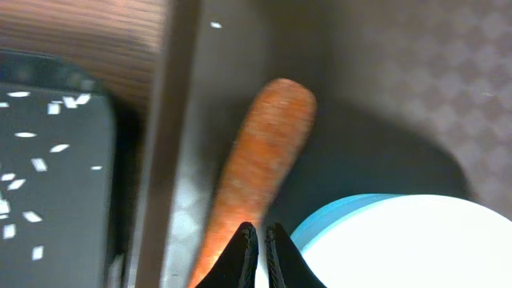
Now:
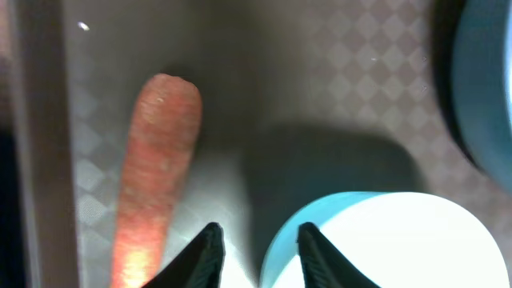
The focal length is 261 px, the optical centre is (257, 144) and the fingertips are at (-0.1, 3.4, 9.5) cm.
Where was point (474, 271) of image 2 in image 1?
out of view
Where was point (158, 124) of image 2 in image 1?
[278, 125]
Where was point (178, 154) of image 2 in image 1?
[288, 156]
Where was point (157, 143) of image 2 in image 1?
[272, 143]
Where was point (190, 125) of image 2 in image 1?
[304, 130]
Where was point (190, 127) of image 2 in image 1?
[303, 132]
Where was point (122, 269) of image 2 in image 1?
[213, 255]
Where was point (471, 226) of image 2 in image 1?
out of view
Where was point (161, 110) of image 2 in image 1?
[282, 112]
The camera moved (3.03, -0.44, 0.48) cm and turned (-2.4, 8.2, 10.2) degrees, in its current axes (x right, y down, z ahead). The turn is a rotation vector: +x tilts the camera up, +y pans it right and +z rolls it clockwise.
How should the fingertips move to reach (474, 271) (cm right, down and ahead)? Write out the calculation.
Match in image 1: out of view, so can't triangulate
Estimated depth ≈ 12.0 cm
Right of the camera = (x - centre x) × depth / focal length = (474 - 257) × 12.0 / 261 = 10.0 cm
Down from the camera = (y - centre y) × depth / focal length = (271 - 144) × 12.0 / 261 = 5.8 cm
Offset = (right, down, depth) - fingertips = (10.0, 5.8, 12.0) - (-0.1, 3.4, 9.5) = (10.1, 2.4, 2.5) cm
Between the fingers? no
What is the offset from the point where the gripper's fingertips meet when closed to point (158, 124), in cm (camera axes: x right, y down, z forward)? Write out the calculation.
Match in image 1: (278, 125)
Lens distortion: small
Corrected for the turn = (278, 125) rotated by (2.4, -8.2, -10.2) degrees = (236, 114)
Shift in x = 236 - 158 = 78 px
Pixels from centre = 236 - 257 = -21 px
Depth = (focal length × move right - pixels from centre × move ahead) / shift = (261 × 3.03 - (-21) × 0.48) / 78 = (790.83 - (-10.08)) / 78 = 800.91 / 78 = 10.3 cm
Right of the camera = (x - centre x) × depth / focal length = (158 - 257) × 10.3 / 261 = -3.9 cm
Down from the camera = (y - centre y) × depth / focal length = (124 - 144) × 10.3 / 261 = -0.8 cm
Offset = (right, down, depth) - fingertips = (-3.9, -0.8, 10.3) - (-0.1, 3.4, 9.5) = (-3.8, -4.2, 0.8) cm
Between the fingers? no
